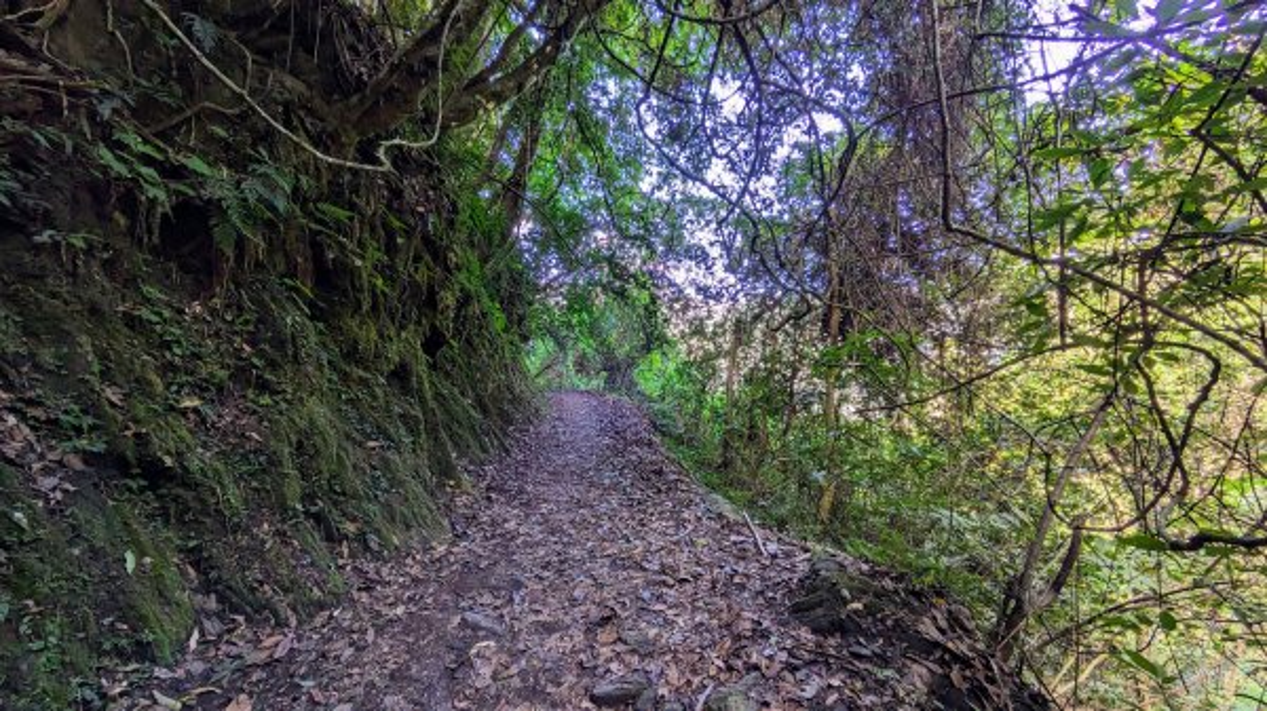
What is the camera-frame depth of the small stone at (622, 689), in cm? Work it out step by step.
Opposite edges: (589, 698), (649, 685)
Real size across the line of sight: about 31.6 cm
Size in pixels = sqrt((649 - 589)^2 + (698 - 685)^2) = 61 px
Focal length: about 560 px
Depth = focal length * real size / size in pixels = 560 * 31.6 / 61 = 290.1 cm
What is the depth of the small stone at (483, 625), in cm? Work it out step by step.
Opposite edges: (461, 618), (504, 629)
Real size across the line of sight: about 27.8 cm
Size in pixels = sqrt((504 - 461)^2 + (629 - 618)^2) = 44 px
Depth = focal length * real size / size in pixels = 560 * 27.8 / 44 = 353.8 cm
